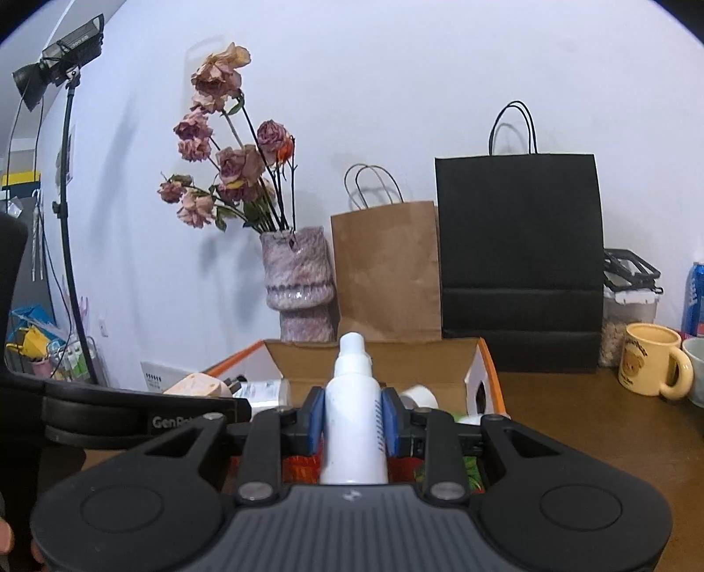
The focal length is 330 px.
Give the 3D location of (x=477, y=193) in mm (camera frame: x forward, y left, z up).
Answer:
(428, -181, 182)

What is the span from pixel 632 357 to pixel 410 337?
366 millimetres

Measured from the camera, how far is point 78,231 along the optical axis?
3.985 feet

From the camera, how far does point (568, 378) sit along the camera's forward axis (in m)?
0.403

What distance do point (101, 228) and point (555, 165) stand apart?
1.587 metres

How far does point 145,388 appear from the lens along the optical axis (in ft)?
3.953

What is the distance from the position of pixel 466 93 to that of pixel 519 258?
0.327 meters

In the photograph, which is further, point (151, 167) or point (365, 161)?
point (151, 167)

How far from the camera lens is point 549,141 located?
17.08 inches

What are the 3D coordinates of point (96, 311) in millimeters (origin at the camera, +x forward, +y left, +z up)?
(1283, 1302, 36)

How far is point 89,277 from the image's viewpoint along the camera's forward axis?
124.3 centimetres

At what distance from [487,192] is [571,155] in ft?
0.486

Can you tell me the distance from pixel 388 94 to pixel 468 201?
0.295 meters

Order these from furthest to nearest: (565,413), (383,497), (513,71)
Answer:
(513,71) > (565,413) > (383,497)

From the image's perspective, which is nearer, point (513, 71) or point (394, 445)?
point (394, 445)

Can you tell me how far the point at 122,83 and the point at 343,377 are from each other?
5.210ft

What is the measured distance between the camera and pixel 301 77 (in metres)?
0.581

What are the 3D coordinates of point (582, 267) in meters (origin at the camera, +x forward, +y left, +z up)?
(0.379, -0.327, 0.073)

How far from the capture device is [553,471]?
0.055 metres

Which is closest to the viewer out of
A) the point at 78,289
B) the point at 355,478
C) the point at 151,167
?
the point at 355,478

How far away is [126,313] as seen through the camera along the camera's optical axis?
1.123 metres

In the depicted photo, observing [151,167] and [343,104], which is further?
[151,167]

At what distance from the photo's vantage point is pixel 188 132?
1.435ft
